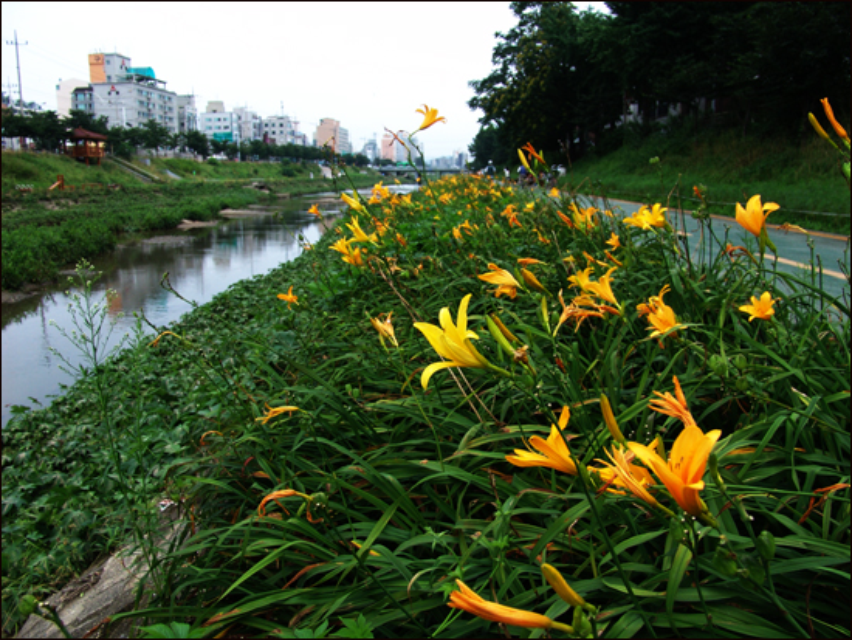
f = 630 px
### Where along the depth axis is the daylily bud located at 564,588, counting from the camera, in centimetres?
~53.0 centimetres

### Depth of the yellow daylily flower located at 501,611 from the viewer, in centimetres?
~52.3 centimetres

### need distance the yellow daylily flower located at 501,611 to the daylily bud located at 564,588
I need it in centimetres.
~5.7 centimetres

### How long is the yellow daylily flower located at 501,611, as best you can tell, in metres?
~0.107 metres

